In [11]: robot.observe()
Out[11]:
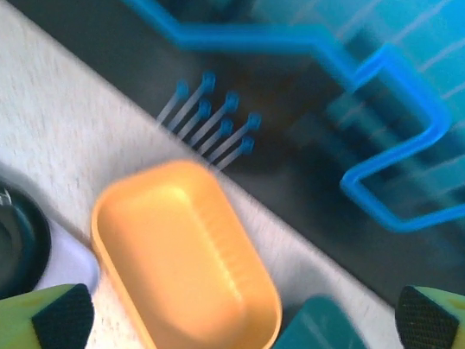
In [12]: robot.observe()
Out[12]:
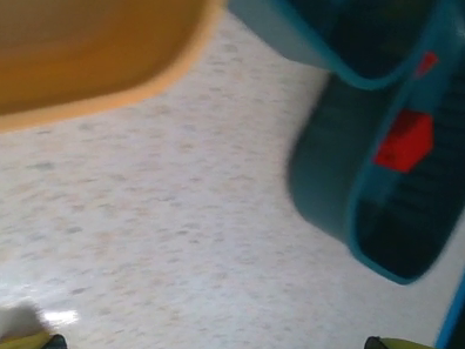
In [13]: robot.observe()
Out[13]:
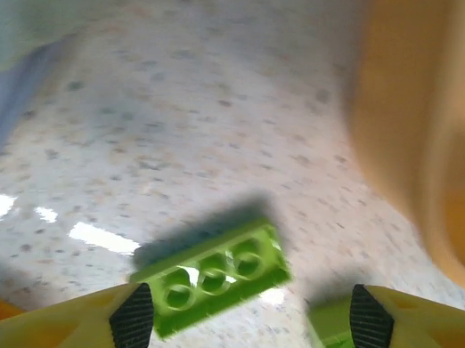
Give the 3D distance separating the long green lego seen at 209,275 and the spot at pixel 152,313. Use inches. 2.3 in
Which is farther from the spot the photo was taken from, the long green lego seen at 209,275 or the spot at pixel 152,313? The long green lego seen at 209,275
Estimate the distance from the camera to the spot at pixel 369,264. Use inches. 6.9 in
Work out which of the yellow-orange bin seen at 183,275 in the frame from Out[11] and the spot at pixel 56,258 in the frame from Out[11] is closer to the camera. The spot at pixel 56,258 in the frame from Out[11]
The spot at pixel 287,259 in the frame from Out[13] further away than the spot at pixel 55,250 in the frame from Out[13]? Yes
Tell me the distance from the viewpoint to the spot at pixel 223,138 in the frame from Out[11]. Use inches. 18.4 in
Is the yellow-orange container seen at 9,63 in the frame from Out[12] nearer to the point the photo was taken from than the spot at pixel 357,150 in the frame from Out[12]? Yes
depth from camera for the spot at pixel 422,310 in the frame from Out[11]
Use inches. 3.1 in
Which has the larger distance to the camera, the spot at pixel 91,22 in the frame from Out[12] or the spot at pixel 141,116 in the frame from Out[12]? The spot at pixel 141,116 in the frame from Out[12]
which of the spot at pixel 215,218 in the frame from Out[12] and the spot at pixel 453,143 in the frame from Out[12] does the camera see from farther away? The spot at pixel 453,143 in the frame from Out[12]
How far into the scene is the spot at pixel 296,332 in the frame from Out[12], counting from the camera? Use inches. 15.5 in
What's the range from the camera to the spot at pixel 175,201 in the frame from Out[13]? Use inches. 5.7 in
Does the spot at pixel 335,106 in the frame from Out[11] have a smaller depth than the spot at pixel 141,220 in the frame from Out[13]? No
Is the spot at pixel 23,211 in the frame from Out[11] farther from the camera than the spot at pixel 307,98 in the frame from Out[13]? Yes
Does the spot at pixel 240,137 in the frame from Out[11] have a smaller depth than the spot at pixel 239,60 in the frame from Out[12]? No
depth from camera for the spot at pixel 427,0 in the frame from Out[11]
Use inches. 10.5 in
